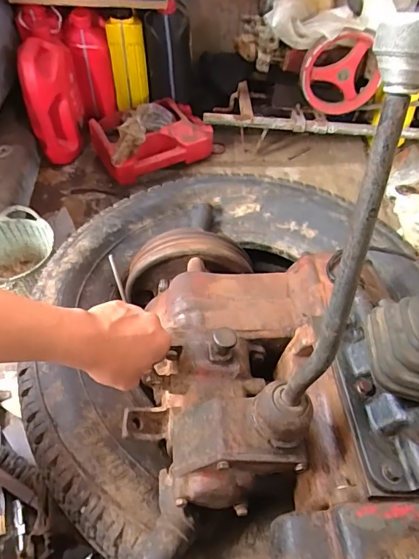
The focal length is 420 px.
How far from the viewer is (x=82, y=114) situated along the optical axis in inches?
44.31

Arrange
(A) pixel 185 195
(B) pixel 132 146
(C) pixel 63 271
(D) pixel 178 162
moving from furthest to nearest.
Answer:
(D) pixel 178 162 → (B) pixel 132 146 → (A) pixel 185 195 → (C) pixel 63 271

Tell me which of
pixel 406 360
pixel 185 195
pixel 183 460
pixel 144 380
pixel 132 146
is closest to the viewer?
pixel 406 360

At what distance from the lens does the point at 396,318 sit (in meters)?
0.410

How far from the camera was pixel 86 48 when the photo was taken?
1.024 metres

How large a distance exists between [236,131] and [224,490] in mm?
918

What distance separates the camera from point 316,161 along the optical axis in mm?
1077

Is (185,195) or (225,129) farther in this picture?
(225,129)

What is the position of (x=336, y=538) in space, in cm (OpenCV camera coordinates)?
(11.2, 22.9, 37.3)

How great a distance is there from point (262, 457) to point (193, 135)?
0.802m

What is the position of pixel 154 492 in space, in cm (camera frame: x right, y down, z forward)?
(-6.9, 26.8, 53.2)

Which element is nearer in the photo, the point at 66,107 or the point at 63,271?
the point at 63,271

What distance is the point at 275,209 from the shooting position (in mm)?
784

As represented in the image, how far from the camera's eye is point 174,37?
0.977 m

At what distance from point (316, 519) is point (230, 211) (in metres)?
0.546

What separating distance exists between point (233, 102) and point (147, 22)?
27.1 centimetres

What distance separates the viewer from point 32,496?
64.7cm

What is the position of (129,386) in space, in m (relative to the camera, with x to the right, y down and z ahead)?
(-0.086, 0.115, 0.454)

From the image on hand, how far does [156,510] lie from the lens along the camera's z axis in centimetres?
51.7

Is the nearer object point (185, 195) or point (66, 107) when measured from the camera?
point (185, 195)

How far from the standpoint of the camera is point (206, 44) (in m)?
1.148

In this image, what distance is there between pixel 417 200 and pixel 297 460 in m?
0.789

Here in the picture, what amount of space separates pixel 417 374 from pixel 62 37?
1.060 meters
